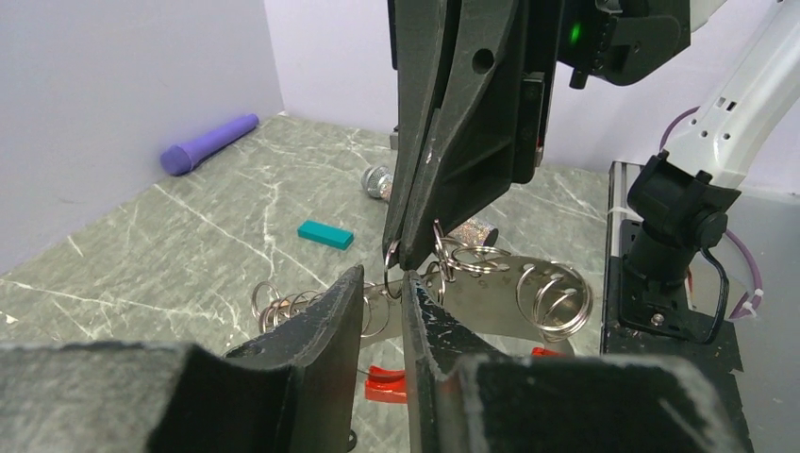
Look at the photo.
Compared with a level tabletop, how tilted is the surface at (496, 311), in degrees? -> ~75 deg
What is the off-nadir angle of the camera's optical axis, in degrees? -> ~52 deg
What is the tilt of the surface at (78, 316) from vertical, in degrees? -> ~90 deg
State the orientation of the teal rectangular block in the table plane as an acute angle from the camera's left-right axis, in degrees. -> ~25 deg
